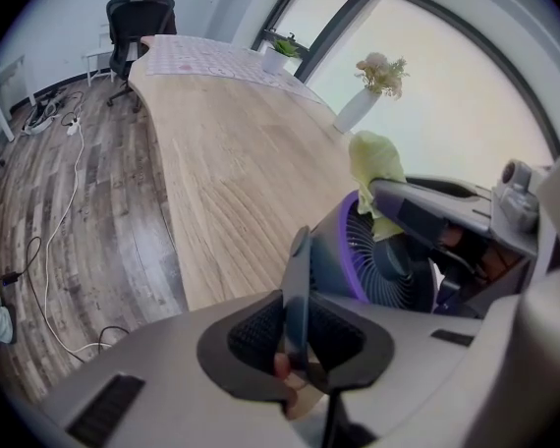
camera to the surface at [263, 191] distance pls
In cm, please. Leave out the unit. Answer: 18.9
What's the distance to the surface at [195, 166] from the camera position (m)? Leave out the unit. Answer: 0.160
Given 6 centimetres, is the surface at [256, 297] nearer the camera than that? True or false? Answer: False.
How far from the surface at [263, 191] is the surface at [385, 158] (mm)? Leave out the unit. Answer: 141
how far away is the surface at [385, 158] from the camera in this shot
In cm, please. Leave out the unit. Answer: 10.2
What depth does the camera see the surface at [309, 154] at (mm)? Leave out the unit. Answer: 283
